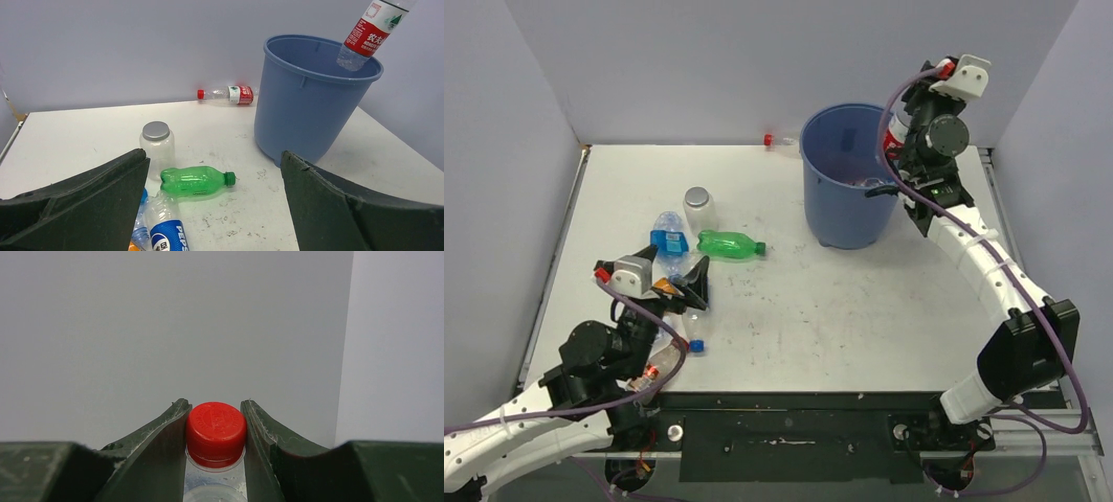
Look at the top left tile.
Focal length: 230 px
**Give the horizontal offset in the image from the fingertips to the round blue plastic bin at <308, 104>. Give it in millimetres. Return JSON. Use signs: + is right.**
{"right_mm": 172}

**how far ahead of the gripper tips is the round blue plastic bin at <308, 104> along its axis
Give it in millimetres. Return JSON.**
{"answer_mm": 233}

**Which of the two, the silver cap at <156, 130> or the blue Pepsi-labelled plastic bottle at <165, 230>, is closer to the fingers of the gripper? Return JSON.**
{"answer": "blue Pepsi-labelled plastic bottle"}

**Along the tool's pointing axis, how far past the tip is the green plastic bottle at <194, 182>? Give it in millimetres. Return JSON.**
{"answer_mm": 128}

**lateral delta fingertips to the green plastic bottle at <194, 182>
Give it in millimetres. Return JSON. Count right as positive.**
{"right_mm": -51}

